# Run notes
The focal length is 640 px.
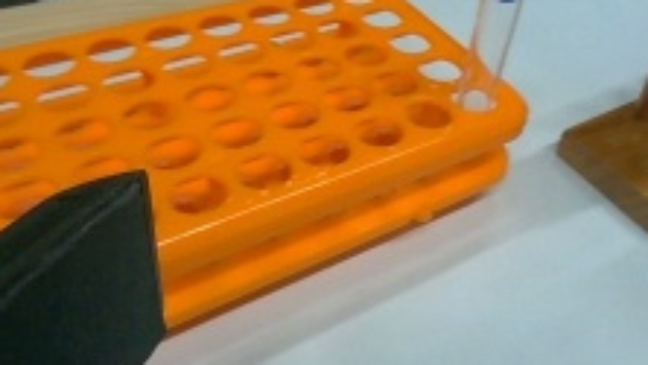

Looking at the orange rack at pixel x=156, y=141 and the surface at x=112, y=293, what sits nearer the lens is the surface at x=112, y=293.
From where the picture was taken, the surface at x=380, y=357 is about 21.9 cm away.
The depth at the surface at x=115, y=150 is 22.0 cm.
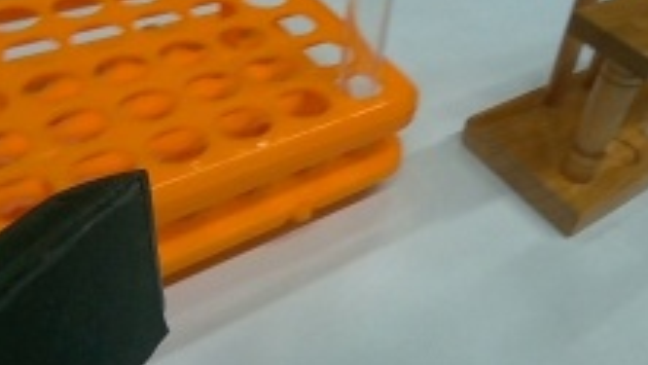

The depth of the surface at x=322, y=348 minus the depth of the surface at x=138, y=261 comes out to 12.4 cm.
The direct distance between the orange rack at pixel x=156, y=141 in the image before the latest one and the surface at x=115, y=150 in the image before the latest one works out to 1.3 cm.
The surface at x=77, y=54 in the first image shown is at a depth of 25.9 cm.
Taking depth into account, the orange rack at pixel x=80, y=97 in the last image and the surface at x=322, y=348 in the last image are 11.3 cm apart.
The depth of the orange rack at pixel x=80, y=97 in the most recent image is 21.6 cm.
